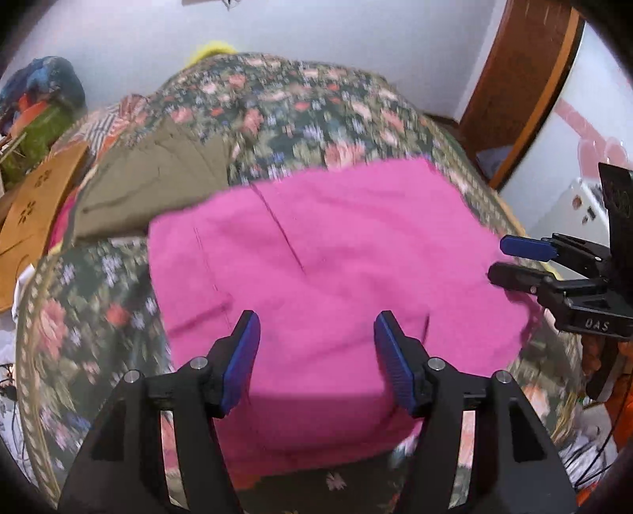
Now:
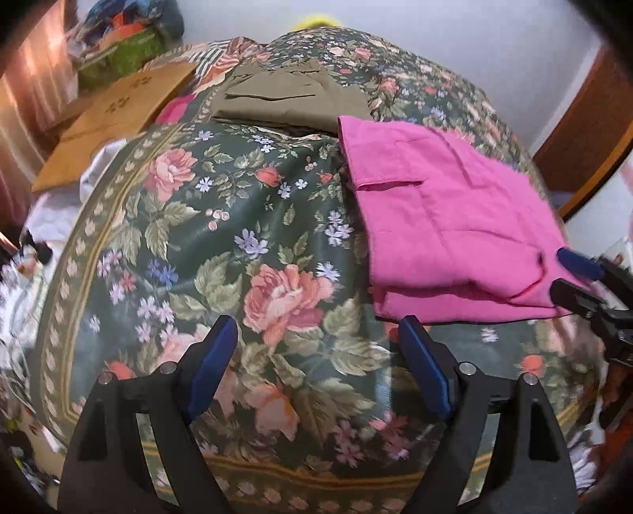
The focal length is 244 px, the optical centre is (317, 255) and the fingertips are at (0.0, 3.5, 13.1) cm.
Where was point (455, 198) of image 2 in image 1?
[280, 309]
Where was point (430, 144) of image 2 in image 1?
[247, 223]
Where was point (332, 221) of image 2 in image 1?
[168, 359]
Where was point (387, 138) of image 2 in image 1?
[192, 243]
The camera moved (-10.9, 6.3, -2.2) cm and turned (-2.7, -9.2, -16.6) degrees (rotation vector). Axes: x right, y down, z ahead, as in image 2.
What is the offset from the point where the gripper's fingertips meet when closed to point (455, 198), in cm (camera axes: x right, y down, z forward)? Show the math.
Same point in image 1: (280, 309)
Lens distortion: too large to triangulate
Estimated depth ≈ 15.4 cm
Right of the camera ≈ 10.0 cm
Down from the camera ≈ -4.1 cm
From the fingertips = (right, down, depth) - fingertips = (10.0, -4.1, 15.4) - (0.0, 3.5, 13.1) = (10.0, -7.6, 2.3) cm
Between the fingers? no
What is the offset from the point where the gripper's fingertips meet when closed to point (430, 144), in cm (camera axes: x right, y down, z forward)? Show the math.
Same point in image 1: (247, 223)
Lens distortion: too large to triangulate
Estimated depth ≈ 18.5 cm
Right of the camera ≈ 10.1 cm
Down from the camera ≈ -10.0 cm
From the fingertips = (right, down, depth) - fingertips = (10.1, -10.0, 18.5) - (0.0, 3.5, 13.1) = (10.1, -13.5, 5.4) cm
Between the fingers? no
